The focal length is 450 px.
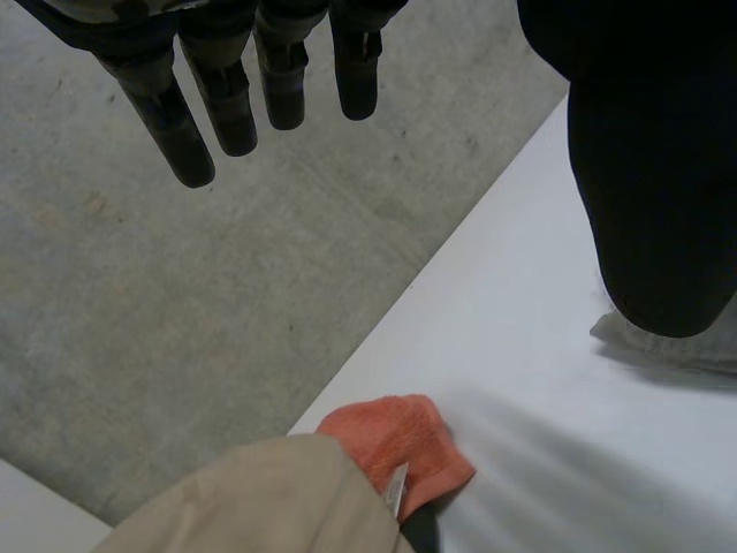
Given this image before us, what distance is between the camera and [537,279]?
1.406 feet

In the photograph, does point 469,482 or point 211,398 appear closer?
point 469,482

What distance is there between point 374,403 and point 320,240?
1.058 ft

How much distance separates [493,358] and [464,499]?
12.7cm

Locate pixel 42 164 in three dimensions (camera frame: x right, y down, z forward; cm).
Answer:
(-42.4, -15.1, 57.9)

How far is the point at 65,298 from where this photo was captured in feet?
1.94

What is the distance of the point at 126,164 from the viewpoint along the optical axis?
1.994 ft

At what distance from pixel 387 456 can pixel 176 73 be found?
0.58 metres

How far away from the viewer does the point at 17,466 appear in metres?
0.58

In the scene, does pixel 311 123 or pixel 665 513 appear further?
pixel 311 123

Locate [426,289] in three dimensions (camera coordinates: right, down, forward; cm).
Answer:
(8.2, 1.3, 65.4)

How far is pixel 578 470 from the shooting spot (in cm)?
25.3

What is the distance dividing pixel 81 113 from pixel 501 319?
59.0 cm

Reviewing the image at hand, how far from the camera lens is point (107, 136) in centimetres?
60.0

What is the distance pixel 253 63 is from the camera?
649 mm

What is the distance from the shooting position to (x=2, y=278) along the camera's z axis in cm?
57.1

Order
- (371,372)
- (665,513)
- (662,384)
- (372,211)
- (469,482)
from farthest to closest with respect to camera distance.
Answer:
1. (372,211)
2. (371,372)
3. (469,482)
4. (662,384)
5. (665,513)

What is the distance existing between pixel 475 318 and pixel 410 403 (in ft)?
0.45

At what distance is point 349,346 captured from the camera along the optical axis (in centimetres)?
70.6

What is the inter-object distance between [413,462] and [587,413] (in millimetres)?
123

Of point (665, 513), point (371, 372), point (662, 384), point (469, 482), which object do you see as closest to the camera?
point (665, 513)

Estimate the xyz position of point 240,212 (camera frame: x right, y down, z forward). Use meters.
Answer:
(-0.187, -0.098, 0.653)

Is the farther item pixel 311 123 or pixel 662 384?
pixel 311 123
